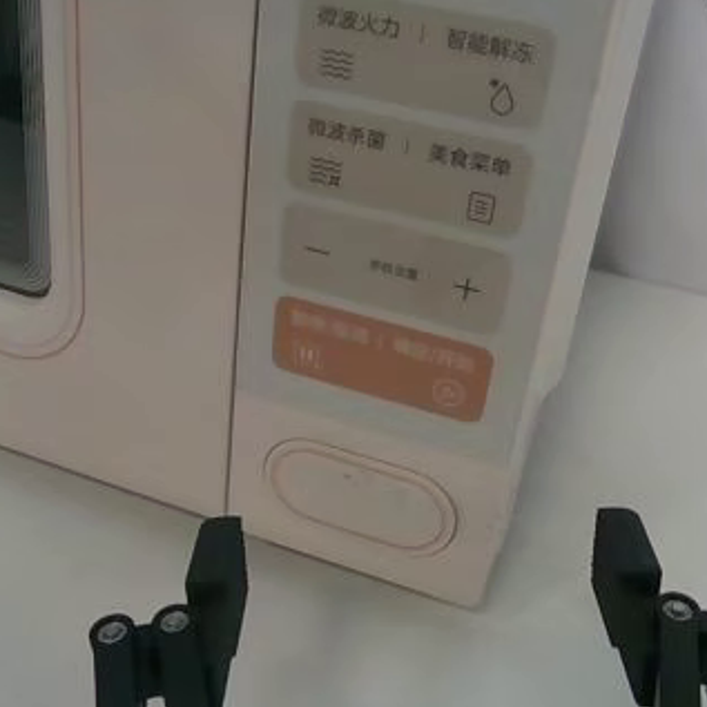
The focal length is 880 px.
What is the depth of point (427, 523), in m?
0.244
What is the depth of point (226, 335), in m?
0.241
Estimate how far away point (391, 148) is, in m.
0.205
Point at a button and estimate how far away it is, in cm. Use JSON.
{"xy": [360, 494], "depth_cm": 24.8}
